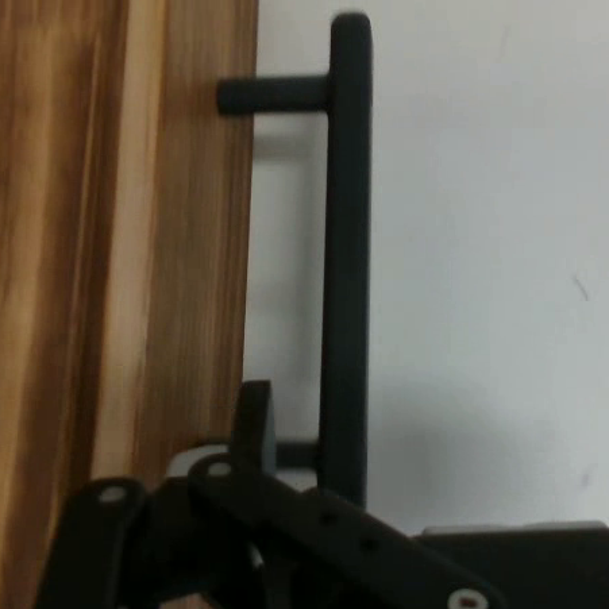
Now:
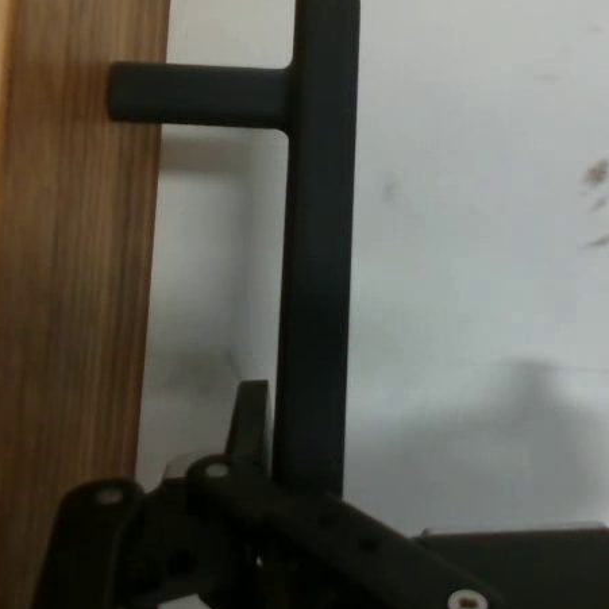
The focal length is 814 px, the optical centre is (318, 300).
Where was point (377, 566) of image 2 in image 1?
on the gripper
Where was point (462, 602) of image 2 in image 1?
on the gripper
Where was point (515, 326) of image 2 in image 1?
out of view
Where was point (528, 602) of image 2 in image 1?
on the gripper
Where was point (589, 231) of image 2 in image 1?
out of view
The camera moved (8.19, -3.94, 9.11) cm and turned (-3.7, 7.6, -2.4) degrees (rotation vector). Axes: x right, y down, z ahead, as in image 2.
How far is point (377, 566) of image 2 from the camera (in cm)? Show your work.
Match in image 1: it moves with the camera, so can't triangulate
Depth ≈ 10.2 cm
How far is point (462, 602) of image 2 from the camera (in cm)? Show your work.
Match in image 1: it moves with the camera, so can't triangulate
Depth ≈ 9.4 cm
